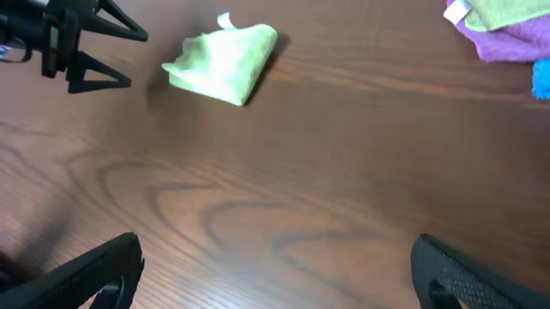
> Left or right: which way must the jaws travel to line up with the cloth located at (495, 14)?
For alignment with the cloth located at (495, 14), the direction of travel is right.
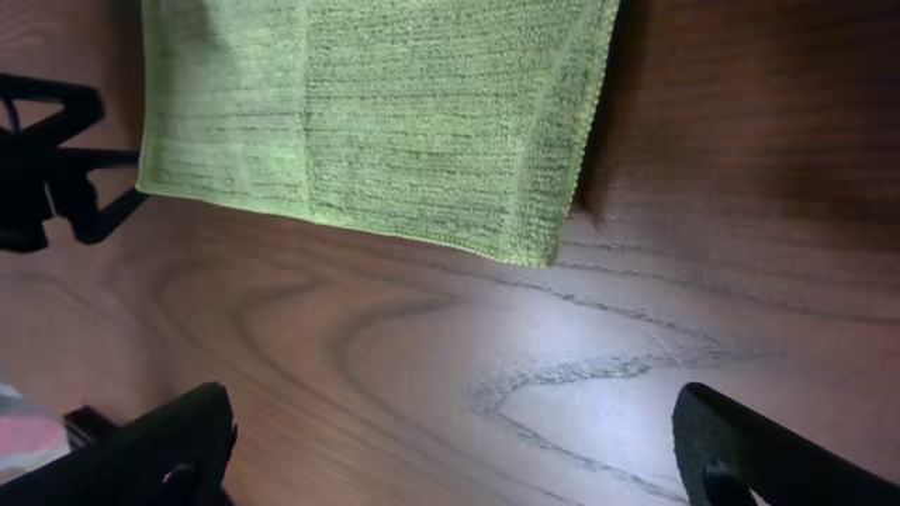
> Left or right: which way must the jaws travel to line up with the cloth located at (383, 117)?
For alignment with the cloth located at (383, 117), the direction of travel is left.
